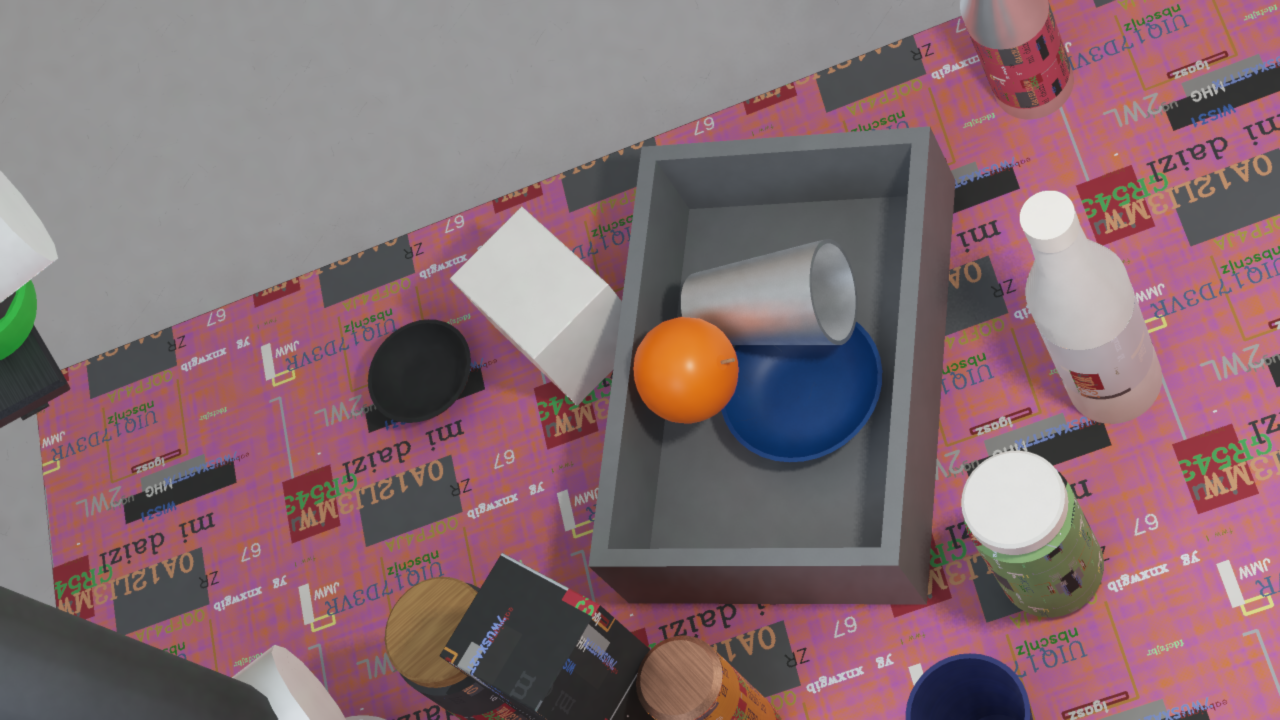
From where the picture was taken, the jar at (1032,533) is about 1.3 m away.
The difference in camera distance, point (435,224) minus the cup at (778,297), is 0.2 m.
Measured from the camera, the bowl at (419,371) sits behind the box at (547,649) by 0.4 m.
From the viewpoint of this photo, point (838,307) is 1.5 m away.
Point (1089,379) sits 1.4 m from the camera.
From the box at (547,649) to the cup at (778,297) it is 0.3 m.
As the crow flies, the jar at (1032,533) to the bowl at (419,371) is 0.5 m.
Point (544,164) appears at a camera distance of 2.8 m.
